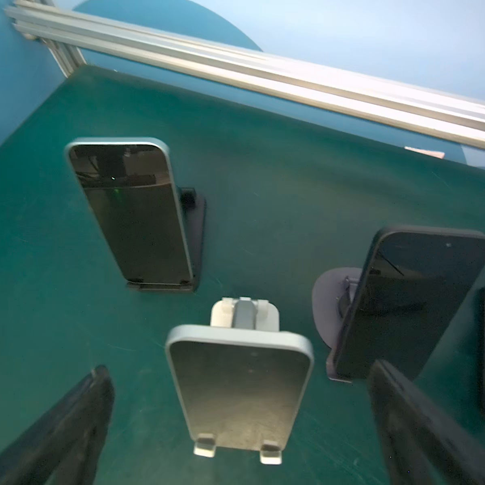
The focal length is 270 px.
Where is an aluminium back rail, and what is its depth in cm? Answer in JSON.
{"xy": [307, 81], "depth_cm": 30.8}
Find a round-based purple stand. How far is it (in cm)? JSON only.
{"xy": [328, 306], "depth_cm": 27.8}
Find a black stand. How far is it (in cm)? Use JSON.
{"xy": [196, 235], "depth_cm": 31.1}
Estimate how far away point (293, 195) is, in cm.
34.0
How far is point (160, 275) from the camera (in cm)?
26.6
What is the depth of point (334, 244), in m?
0.308
